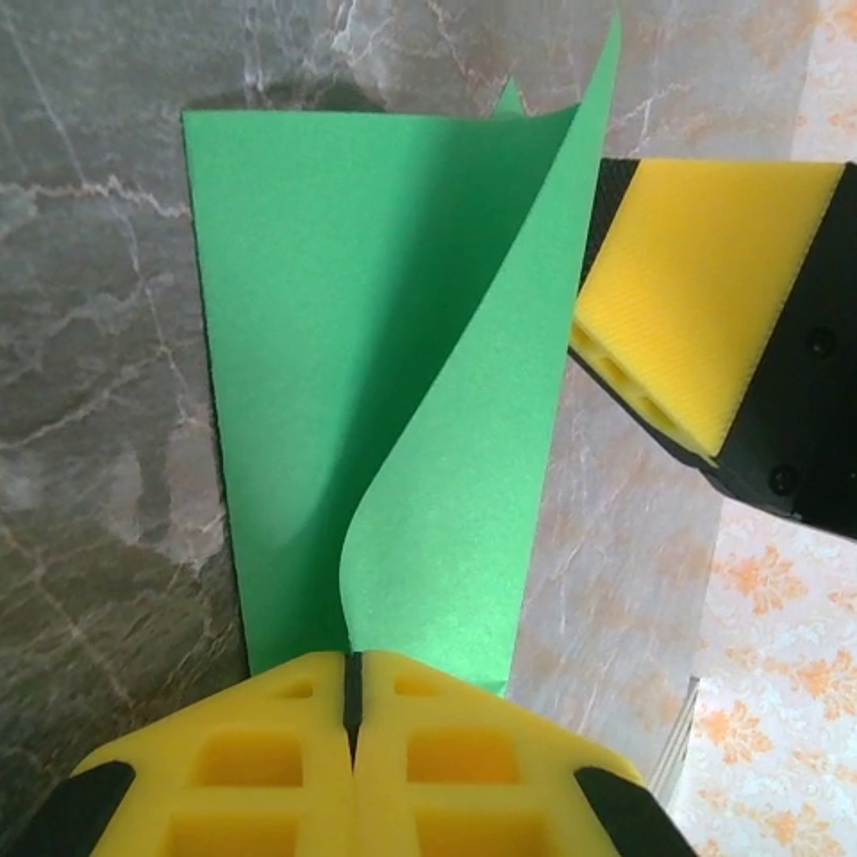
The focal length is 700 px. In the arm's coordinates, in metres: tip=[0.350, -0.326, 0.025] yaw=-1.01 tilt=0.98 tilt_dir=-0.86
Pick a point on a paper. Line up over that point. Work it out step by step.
Paper: pixel (368, 340)
Going straight down, the gripper lands at: (308, 670)
Gap right in the picture ≈ 0.014 m
Gap up in the picture ≈ 0.044 m
Picture right, in the arm's axes = (cos(yaw), sin(yaw)) = (cos(-1.01), sin(-1.01)) = (0.532, -0.847)
Picture up, in the arm's axes = (-sin(yaw), cos(yaw)) = (0.847, 0.532)
Move = gap right × picture right + gap up × picture up = 0.014 × (0.532, -0.847) + 0.044 × (0.847, 0.532) = (0.045, 0.012) m
New position = tip + move = (0.350, -0.326) + (0.045, 0.012) = (0.395, -0.314) m
Length of the move = √(0.045² + 0.012²) = 0.047 m
Lined up before the move (within 0.02 m)? 0.047 ≥ 0.02, so no
